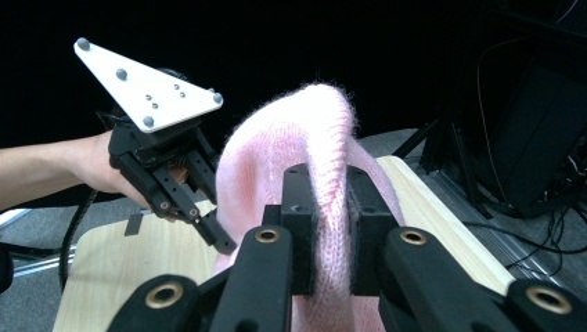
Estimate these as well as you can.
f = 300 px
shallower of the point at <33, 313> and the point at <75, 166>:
The point at <75, 166>
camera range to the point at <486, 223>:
1.300 m
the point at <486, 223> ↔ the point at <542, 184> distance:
0.267 m
